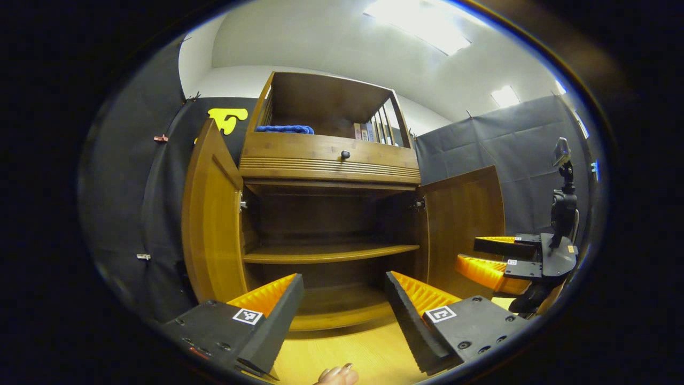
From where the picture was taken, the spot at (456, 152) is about 1141 millimeters away.
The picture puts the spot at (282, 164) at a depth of 426 millimeters.
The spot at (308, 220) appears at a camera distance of 762 millimeters.
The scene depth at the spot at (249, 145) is 410 millimeters.
